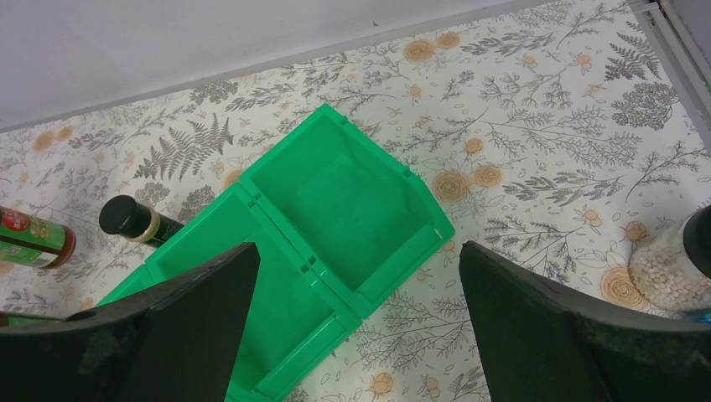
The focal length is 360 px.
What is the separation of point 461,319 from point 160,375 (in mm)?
304

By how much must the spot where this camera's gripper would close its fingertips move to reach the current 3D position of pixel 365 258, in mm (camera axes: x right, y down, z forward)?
(7, 38, 233)

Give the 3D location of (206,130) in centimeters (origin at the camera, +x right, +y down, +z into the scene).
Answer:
(-21.5, -10.6, 51.1)

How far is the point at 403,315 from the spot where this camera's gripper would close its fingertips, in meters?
0.226

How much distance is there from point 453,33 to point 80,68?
21.52 inches

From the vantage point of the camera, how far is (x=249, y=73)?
536 millimetres

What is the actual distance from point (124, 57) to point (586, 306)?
2.114 feet

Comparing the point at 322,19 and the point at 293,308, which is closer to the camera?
the point at 293,308

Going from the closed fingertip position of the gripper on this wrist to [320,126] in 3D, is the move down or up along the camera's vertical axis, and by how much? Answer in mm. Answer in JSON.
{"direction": "up", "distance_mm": 100}

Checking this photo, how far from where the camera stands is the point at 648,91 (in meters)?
0.383

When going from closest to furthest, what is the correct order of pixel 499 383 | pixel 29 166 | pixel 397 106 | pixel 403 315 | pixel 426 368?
pixel 499 383 → pixel 426 368 → pixel 403 315 → pixel 397 106 → pixel 29 166

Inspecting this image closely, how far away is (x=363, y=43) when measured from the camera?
507 mm

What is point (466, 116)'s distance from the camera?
16.61 inches

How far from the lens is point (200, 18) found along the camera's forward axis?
1.576 ft

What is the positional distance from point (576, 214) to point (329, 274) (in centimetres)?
24.6

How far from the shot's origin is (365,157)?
1.227ft

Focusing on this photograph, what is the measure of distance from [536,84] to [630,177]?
0.144m

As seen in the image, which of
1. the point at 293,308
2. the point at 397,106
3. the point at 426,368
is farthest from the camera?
the point at 397,106

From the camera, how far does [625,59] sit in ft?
1.323

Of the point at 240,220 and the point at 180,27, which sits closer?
the point at 240,220

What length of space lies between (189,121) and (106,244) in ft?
0.661

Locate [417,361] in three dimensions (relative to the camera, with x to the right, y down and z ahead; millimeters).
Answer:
(54, 145, 334)

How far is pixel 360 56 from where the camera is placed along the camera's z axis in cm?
49.7

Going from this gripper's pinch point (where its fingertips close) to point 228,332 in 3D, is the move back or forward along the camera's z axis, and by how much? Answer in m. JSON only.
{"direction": "back", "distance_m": 0.032}

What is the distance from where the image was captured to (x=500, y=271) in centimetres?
10.7

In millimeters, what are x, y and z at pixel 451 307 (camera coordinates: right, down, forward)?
(88, 98, 345)

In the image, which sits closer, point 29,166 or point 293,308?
point 293,308
